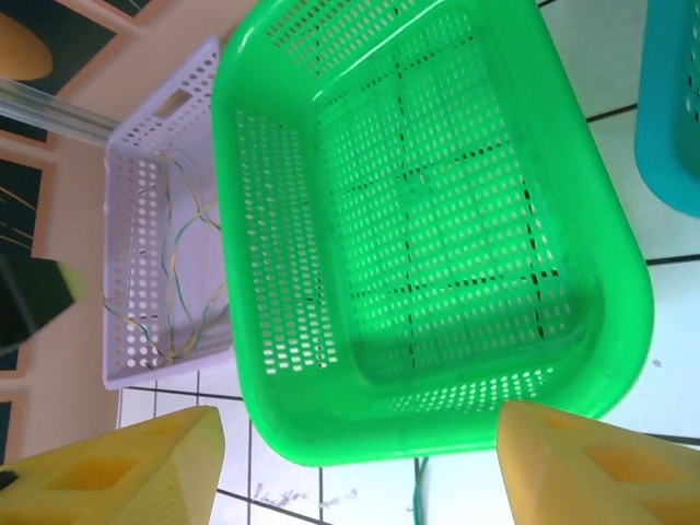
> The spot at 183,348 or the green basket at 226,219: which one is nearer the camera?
the green basket at 226,219
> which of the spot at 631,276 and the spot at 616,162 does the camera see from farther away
the spot at 616,162
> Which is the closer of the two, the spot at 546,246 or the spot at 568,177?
the spot at 568,177
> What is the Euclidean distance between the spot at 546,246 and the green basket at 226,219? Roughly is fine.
~25 cm
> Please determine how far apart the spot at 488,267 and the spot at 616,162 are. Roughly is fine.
~10 cm
